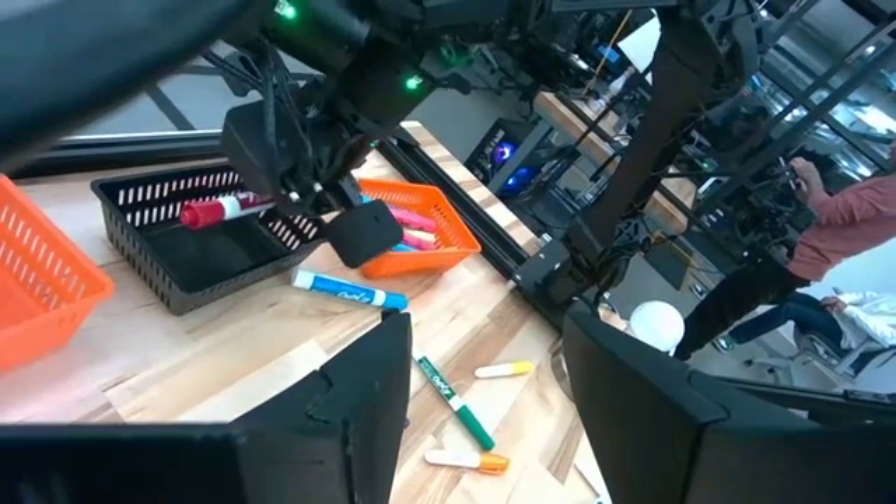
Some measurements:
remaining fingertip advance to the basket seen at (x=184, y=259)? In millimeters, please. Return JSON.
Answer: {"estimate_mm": 253}
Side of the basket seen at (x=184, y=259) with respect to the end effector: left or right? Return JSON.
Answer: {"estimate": "left"}
